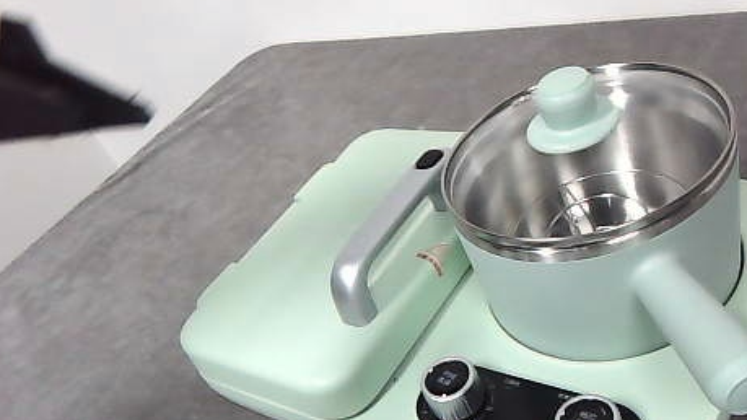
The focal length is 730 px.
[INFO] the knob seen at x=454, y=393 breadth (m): 0.033
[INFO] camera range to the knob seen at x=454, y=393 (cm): 41.1
